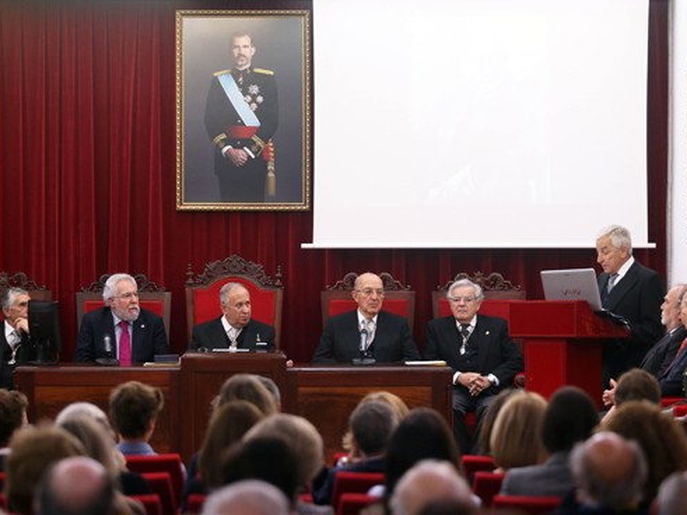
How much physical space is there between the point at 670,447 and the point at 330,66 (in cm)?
588

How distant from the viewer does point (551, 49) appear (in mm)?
9268

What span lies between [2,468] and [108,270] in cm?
484

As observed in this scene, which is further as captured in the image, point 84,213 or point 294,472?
point 84,213

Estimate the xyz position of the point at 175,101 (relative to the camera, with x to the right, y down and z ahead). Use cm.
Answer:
(-124, -115, 943)

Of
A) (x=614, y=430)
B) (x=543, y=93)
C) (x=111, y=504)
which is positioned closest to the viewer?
(x=111, y=504)

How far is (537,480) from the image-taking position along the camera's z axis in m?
4.02

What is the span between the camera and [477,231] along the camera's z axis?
9.29 meters

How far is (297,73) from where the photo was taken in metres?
9.41

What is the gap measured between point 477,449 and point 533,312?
0.85m

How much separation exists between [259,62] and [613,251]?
10.2 feet

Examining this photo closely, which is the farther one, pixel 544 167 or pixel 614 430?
pixel 544 167

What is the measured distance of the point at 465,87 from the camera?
30.5ft

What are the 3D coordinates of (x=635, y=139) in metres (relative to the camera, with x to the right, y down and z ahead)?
(2.12, -0.86, 9.26)

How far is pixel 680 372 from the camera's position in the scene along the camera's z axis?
22.5ft

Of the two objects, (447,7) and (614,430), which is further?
(447,7)

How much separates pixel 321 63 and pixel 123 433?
4.96 meters

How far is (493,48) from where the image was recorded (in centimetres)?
928

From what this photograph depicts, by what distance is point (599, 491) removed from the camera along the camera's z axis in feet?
10.6

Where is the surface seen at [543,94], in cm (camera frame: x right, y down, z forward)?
(145, -118, 927)

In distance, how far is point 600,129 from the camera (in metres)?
9.26

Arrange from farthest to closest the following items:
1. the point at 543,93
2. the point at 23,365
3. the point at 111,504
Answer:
the point at 543,93, the point at 23,365, the point at 111,504

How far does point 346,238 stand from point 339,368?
2219 mm
